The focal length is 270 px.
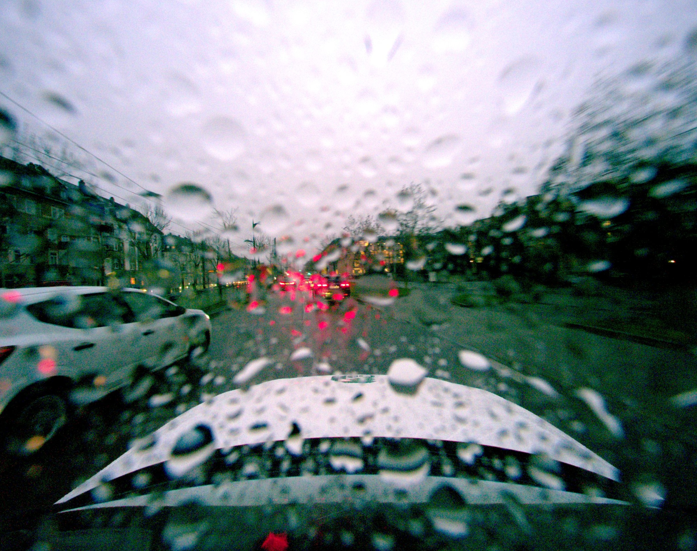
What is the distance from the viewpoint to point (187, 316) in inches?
182

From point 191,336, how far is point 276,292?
89.3 ft

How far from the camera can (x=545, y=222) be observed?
18892mm

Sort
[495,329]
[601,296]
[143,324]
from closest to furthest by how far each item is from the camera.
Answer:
[143,324], [495,329], [601,296]

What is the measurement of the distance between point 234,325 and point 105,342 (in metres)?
6.03

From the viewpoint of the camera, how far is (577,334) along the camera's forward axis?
589 centimetres

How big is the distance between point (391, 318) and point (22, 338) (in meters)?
8.44

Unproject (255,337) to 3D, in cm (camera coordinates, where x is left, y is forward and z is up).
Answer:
(243, 706, -158)

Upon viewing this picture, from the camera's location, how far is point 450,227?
30930mm

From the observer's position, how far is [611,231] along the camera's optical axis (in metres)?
14.4

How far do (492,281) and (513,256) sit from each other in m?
3.29

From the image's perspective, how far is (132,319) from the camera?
348 centimetres

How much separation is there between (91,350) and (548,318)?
963cm

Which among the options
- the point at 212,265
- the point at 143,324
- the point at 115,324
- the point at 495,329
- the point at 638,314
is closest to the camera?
the point at 115,324

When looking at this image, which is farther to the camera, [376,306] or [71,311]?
[376,306]

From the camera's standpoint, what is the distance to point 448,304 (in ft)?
38.1

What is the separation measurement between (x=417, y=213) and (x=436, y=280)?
440 inches

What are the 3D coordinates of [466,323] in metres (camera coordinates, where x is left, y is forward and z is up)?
(-3.40, 7.78, -1.36)

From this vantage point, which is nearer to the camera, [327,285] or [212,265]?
[327,285]

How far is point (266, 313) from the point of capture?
1182cm

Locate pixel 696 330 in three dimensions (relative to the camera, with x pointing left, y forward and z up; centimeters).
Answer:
(-696, 539, -108)

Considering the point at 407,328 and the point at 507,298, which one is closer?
the point at 407,328

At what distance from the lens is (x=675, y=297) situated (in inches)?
368
